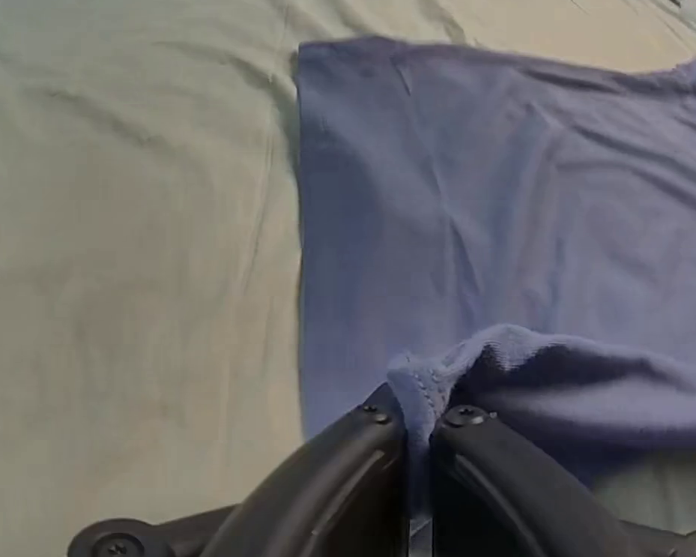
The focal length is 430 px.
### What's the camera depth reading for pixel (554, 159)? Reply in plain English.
I'd estimate 28.8 cm.

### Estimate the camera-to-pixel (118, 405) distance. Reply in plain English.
About 18.8 cm from the camera.

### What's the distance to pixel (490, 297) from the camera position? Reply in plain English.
I'd estimate 22.1 cm.

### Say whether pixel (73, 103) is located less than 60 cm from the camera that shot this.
Yes

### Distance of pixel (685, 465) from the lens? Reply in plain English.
Close to 16.1 cm.

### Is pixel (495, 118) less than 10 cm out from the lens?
No

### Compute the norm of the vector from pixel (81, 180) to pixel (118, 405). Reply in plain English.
approx 17.1 cm

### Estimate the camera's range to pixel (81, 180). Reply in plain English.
The camera is 27.0 cm from pixel (81, 180).

